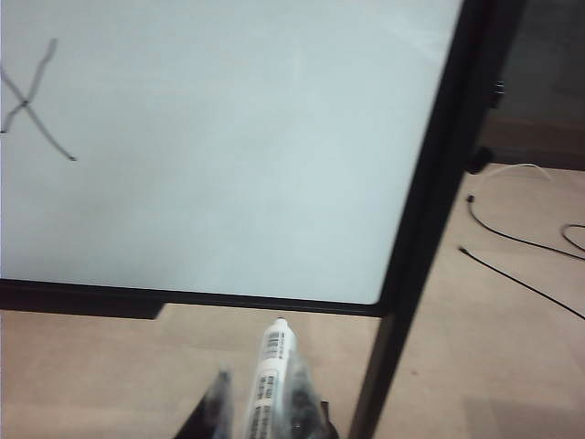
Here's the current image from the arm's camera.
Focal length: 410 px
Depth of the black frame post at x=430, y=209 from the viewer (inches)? 13.5 inches
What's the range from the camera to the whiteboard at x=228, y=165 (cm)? 33.9 centimeters
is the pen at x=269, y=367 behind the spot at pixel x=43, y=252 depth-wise no
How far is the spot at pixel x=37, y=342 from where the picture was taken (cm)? 119.4 centimeters
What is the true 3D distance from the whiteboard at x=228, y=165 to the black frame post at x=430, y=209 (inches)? 6.7 inches
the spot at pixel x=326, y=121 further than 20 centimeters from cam yes
